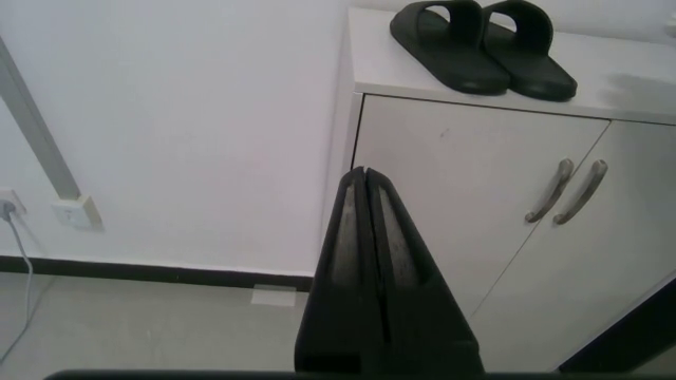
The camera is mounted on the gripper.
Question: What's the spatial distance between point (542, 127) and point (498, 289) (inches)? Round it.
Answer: approx. 10 inches

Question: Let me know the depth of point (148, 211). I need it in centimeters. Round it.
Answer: approx. 69 centimeters

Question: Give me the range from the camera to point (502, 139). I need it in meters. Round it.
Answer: approx. 0.30 meters

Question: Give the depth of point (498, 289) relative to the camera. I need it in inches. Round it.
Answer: approx. 18 inches

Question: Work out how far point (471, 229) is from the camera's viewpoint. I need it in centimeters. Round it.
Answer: approx. 38 centimeters

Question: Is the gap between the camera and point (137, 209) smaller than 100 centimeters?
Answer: yes

